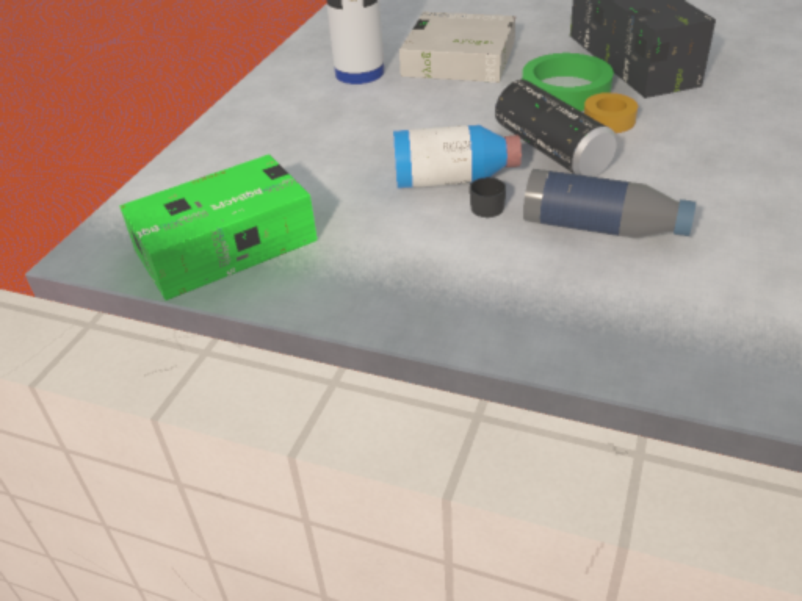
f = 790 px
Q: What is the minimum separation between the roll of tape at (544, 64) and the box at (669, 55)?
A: 0.021 meters
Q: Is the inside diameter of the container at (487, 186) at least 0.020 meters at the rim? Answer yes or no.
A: Yes
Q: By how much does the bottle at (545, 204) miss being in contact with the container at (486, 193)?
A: 0.023 meters
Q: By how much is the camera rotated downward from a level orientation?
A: 41°
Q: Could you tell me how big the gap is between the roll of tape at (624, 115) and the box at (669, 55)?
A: 0.039 meters
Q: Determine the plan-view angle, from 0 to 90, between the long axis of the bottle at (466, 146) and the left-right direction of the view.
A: 2°
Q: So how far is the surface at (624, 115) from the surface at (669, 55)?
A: 0.101 meters
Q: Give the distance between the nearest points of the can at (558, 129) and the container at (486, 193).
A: 0.070 meters
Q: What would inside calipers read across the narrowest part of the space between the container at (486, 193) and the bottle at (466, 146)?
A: 0.009 meters
